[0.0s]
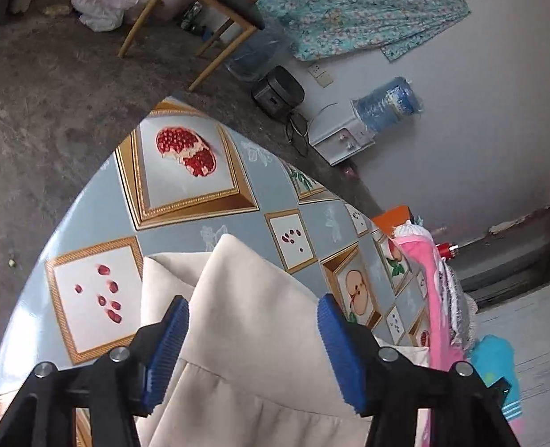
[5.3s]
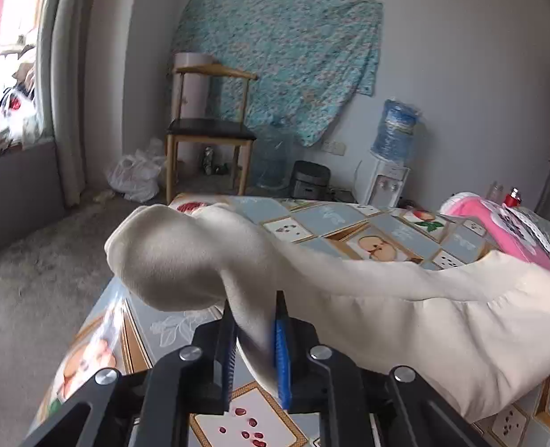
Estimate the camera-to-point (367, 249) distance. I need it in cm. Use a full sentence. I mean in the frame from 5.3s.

Point (367, 249) sits 40.4 cm from the camera.

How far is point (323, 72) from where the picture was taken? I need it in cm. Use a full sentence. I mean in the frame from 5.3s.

The camera is separated from point (323, 72) by 158.4 cm.

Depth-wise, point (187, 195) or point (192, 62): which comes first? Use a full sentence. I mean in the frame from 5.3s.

From the camera's viewpoint, the closer of point (187, 195) and point (192, 62) is point (187, 195).

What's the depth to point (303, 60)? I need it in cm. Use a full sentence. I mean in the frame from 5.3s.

The camera sees point (303, 60) at a depth of 154.9 cm.

